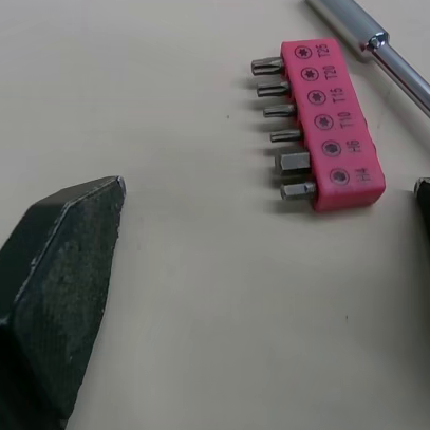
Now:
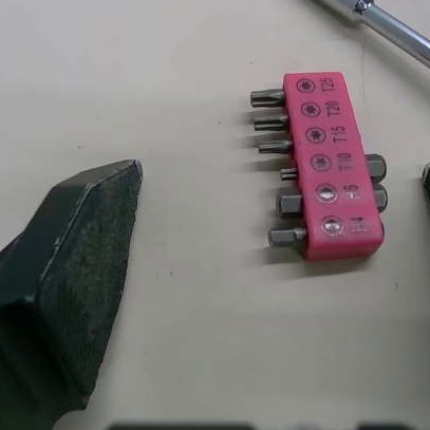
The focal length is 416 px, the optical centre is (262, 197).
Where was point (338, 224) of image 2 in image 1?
moved
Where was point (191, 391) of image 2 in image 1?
[160, 316]
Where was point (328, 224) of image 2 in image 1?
moved
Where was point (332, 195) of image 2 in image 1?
moved
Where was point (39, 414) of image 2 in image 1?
on the gripper
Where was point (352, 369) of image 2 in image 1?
[301, 340]
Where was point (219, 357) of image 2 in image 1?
[191, 295]
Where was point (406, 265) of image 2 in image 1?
[383, 265]
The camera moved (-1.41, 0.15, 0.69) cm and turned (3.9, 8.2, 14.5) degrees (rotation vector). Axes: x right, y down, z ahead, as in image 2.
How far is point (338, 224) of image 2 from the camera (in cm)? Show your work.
Match in image 1: it moved, so can't triangulate
Depth ≈ 8.7 cm
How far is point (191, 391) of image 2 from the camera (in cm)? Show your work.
Match in image 1: (160, 316)
Lens distortion: small
With the camera's turn undone = (160, 316) rotated by (-3.9, -8.2, -14.5) degrees = (131, 384)
Disparity in x = 131 - 191 = -60 px
Pixels from centre = 131 - 262 = -131 px
Depth = (focal length × move right - pixels from centre × move ahead) / disparity = (416 × (-1.41) - (-131) × 0.69) / (-60) = (-586.56 - (-90.39)) / (-60) = -496.17 / (-60) = 8.3 cm
